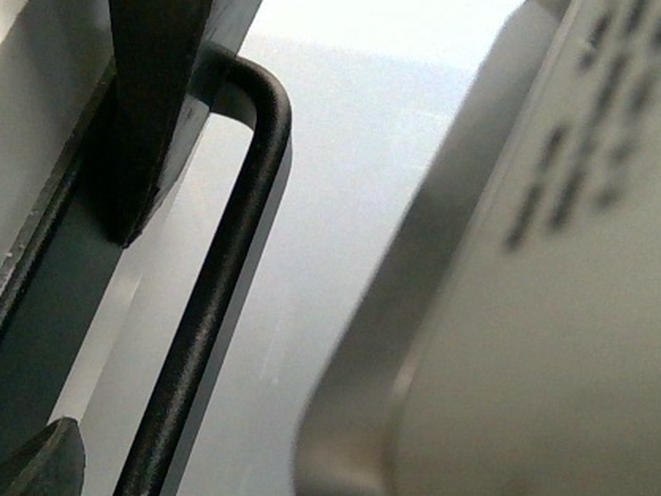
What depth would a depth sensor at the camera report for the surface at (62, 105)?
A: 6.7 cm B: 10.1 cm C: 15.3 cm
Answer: B: 10.1 cm
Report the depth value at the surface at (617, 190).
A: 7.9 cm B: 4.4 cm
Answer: A: 7.9 cm
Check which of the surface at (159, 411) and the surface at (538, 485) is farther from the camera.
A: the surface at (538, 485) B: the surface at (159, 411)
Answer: B: the surface at (159, 411)
